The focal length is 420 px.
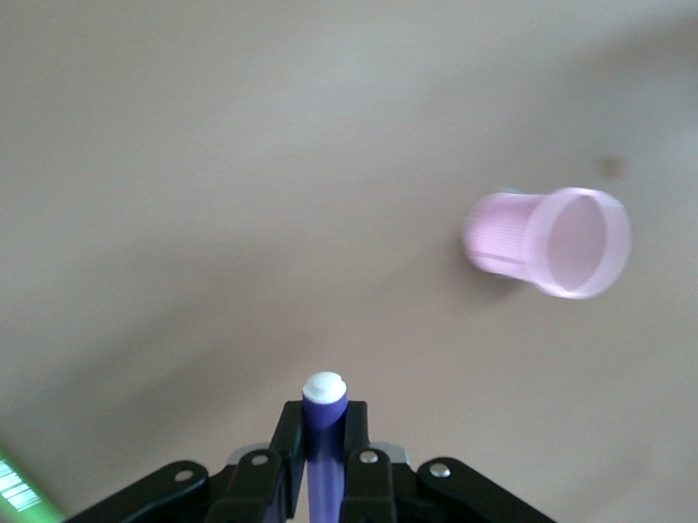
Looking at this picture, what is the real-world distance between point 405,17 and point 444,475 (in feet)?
1.228

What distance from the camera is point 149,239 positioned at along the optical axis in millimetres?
337

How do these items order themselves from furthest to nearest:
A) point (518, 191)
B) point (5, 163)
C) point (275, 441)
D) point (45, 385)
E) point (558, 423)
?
point (558, 423) → point (518, 191) → point (45, 385) → point (5, 163) → point (275, 441)

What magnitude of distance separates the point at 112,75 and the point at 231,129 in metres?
0.091

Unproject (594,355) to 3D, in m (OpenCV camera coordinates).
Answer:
(0.285, 0.105, 0.493)

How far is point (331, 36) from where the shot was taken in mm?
351

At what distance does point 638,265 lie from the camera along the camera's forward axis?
488mm

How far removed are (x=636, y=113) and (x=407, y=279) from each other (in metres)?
0.312

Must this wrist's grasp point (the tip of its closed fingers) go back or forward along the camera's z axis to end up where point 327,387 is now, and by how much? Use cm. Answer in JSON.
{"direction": "back", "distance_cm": 2.1}

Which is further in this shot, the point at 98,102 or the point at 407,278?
the point at 407,278

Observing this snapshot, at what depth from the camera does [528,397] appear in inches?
18.71

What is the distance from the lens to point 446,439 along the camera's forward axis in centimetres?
45.3

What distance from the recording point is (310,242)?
1.230ft

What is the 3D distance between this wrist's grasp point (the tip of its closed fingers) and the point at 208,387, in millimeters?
241

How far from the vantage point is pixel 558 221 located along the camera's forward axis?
1.158 feet

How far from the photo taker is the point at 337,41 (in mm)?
353

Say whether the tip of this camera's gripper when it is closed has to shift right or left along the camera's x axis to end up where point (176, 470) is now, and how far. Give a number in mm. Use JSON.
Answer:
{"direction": "left", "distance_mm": 36}

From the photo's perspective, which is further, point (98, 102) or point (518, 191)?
point (518, 191)

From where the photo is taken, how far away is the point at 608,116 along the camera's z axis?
441 millimetres

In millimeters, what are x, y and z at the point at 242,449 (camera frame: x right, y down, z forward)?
(-94, 157, 360)

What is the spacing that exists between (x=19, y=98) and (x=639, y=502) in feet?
2.634

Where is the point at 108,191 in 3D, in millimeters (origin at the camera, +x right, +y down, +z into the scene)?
(-188, -58, 323)

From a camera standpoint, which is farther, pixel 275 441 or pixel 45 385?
pixel 45 385

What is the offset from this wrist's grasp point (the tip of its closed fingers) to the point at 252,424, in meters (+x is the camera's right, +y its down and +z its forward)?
(-0.082, 0.083, 0.223)

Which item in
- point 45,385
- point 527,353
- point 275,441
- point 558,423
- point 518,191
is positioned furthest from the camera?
point 558,423

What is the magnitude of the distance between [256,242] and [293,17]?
0.186m

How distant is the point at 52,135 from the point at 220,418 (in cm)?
26.4
